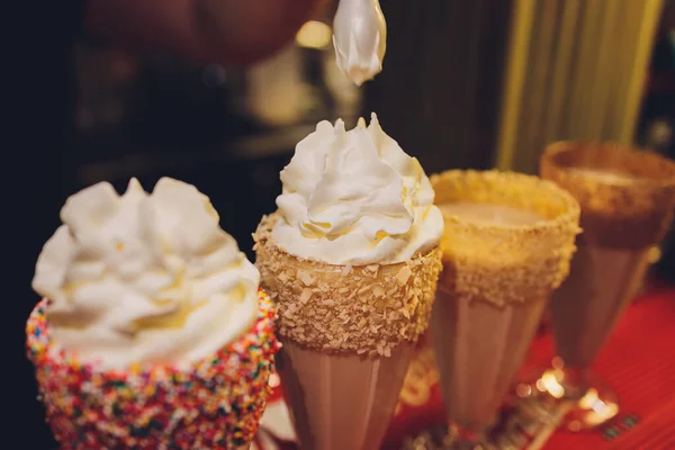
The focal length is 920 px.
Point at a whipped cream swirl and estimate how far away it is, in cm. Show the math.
Location: (145, 277)
Edges: (37, 261), (255, 293)
Size in pixels = √((255 - 37)² + (293 - 261)²) = 220 px
Physical size ≈ 9.2 cm
Depth = focal length · physical size / size in pixels = 920 · 9.2 / 220 = 38.5 cm
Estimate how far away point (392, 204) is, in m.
0.442
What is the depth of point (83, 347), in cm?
37.8
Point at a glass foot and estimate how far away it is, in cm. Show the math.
Location: (567, 398)
Edges: (515, 390), (618, 405)
Size in pixels = √((618 - 515)² + (405 - 390)²) = 104 px
Physical size ≈ 6.8 cm
Depth = focal length · physical size / size in pixels = 920 · 6.8 / 104 = 60.2 cm
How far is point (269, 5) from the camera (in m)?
0.690
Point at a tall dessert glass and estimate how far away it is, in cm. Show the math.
Location: (494, 285)
Edges: (462, 447), (516, 174)
Size in pixels = √((516 - 462)² + (447 - 174)²) = 278 px
Physical size ≈ 15.5 cm
Depth = focal length · physical size / size in pixels = 920 · 15.5 / 278 = 51.3 cm
